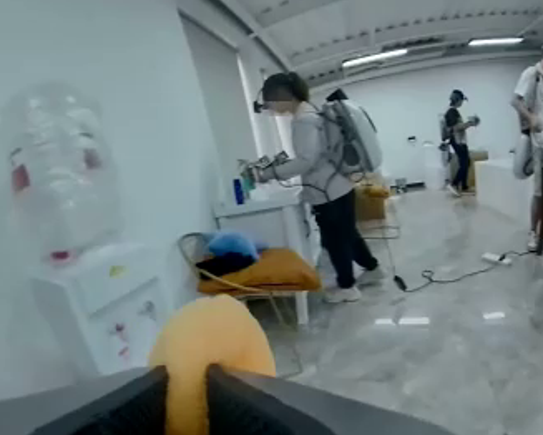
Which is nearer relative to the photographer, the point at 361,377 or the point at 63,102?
the point at 63,102

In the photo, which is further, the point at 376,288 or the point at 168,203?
the point at 376,288

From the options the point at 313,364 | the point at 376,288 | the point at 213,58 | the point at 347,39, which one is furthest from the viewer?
the point at 347,39

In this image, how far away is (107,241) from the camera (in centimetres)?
59.4

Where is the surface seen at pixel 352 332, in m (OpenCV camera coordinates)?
(0.509, 0.664, 1.446)

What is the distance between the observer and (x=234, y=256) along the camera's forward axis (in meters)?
1.134

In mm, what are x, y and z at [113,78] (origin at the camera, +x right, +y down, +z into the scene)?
(-664, -659, 920)

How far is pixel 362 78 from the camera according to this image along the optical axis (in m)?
5.002

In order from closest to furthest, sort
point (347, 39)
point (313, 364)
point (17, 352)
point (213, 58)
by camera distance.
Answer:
point (17, 352) < point (313, 364) < point (213, 58) < point (347, 39)

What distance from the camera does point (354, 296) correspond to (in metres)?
1.823

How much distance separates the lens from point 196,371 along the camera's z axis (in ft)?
0.301

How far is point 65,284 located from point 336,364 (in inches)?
50.33

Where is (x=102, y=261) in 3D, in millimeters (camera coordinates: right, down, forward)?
(-403, 104, 506)

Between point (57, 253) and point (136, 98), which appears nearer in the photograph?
point (57, 253)

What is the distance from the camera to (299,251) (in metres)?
1.551

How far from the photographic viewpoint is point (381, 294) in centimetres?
182.2

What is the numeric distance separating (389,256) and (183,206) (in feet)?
6.716

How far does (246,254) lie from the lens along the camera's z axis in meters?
1.179

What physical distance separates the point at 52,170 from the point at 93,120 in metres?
0.189

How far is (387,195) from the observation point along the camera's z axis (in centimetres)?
312.0

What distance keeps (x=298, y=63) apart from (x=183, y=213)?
14.371 feet

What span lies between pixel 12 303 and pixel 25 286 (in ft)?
0.215

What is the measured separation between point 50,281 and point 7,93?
0.645 metres
